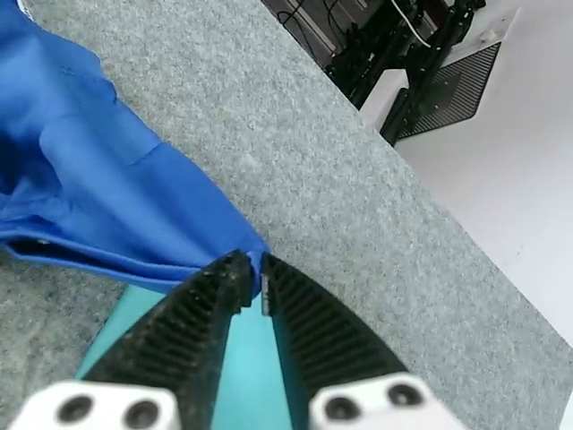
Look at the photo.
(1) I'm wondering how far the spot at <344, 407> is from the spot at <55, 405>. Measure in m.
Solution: 0.05 m
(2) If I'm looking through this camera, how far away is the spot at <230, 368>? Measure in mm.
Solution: 264 mm
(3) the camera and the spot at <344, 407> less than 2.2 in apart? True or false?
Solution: false
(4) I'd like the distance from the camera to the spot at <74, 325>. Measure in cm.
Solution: 24 cm
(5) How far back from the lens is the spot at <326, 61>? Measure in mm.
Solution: 1269 mm
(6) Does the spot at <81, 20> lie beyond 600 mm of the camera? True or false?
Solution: false
